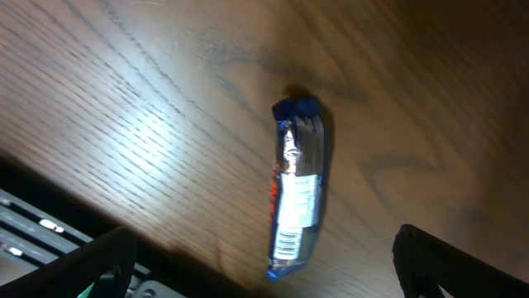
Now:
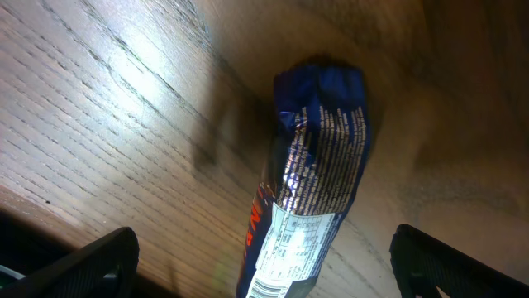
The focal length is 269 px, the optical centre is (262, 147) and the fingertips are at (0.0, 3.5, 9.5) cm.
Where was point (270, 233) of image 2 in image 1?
[283, 195]
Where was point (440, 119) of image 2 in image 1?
[365, 117]
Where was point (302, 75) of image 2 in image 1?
[285, 103]
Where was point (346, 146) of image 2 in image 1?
[313, 134]
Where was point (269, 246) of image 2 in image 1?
[284, 204]
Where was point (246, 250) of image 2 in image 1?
[271, 217]
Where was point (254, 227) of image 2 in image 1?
[273, 198]
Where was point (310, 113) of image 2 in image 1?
[291, 120]
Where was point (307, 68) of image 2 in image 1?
[287, 100]
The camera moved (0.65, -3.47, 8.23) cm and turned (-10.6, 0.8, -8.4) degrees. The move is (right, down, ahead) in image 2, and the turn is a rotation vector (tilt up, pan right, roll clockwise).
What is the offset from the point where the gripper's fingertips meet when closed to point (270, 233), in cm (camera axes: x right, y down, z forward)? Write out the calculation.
Same point in image 1: (283, 195)
Lens distortion: small
With the camera's turn undone = (283, 195) rotated by (10.6, -0.8, 8.4) degrees = (275, 147)
Disparity in y = 147 - 233 = -86 px
Pixels from centre = 147 - 147 = 0 px
Depth = (focal length * move down - pixels from centre * move ahead) / disparity = (269 * (-3.47) - 0 * 8.23) / (-86) = (-933.43 - 0) / (-86) = -933.43 / (-86) = 10.9 cm
Right of the camera = (x - centre x) * depth / focal length = (270 - 262) * 10.9 / 269 = 0.3 cm
Down from the camera = (y - centre y) * depth / focal length = (233 - 147) * 10.9 / 269 = 3.5 cm
Offset = (right, down, depth) - fingertips = (0.3, 3.5, 10.9) - (0.0, 3.5, 9.5) = (0.3, 0.0, 1.4) cm
Would closing now pinch that exact spot? maybe
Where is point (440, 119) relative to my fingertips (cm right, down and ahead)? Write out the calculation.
Same point in image 1: (365, 117)
Lens distortion: small
With the camera's turn undone = (365, 117) rotated by (10.6, -0.8, 8.4) degrees = (371, 81)
Disparity in x = 371 - 440 = -69 px
Pixels from centre = 371 - 262 = 109 px
Depth = (focal length * move right - pixels from centre * move ahead) / disparity = (269 * 0.65 - 109 * 8.23) / (-69) = (174.85 - 897.07) / (-69) = -722.22 / (-69) = 10.5 cm
Right of the camera: about 7.1 cm
Down from the camera: about -1.1 cm
Offset = (right, down, depth) - fingertips = (7.1, -1.1, 10.5) - (0.0, 3.5, 9.5) = (7.1, -4.6, 1.0) cm
Would closing now pinch that exact spot? no
